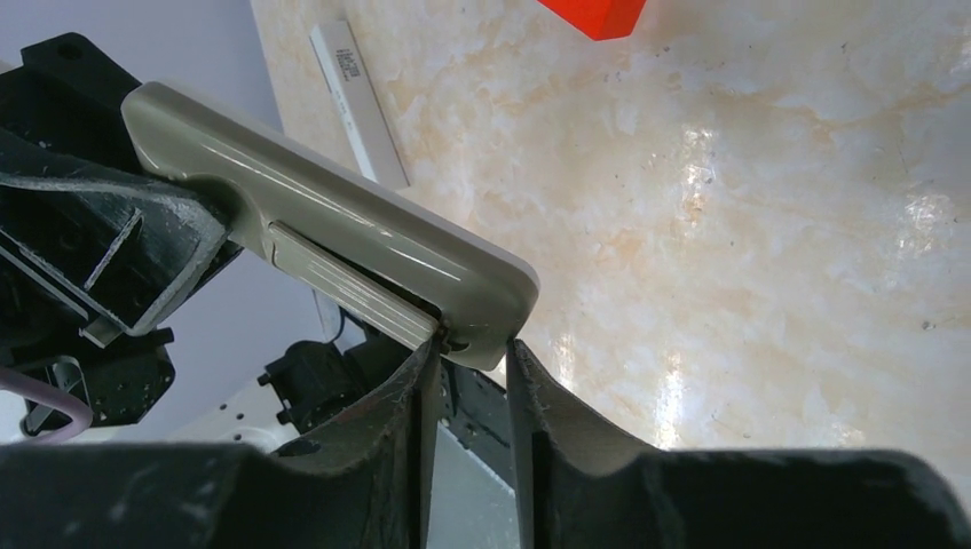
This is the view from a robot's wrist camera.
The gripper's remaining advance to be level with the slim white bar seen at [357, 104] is 30.6 cm.
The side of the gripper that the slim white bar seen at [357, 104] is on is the left.
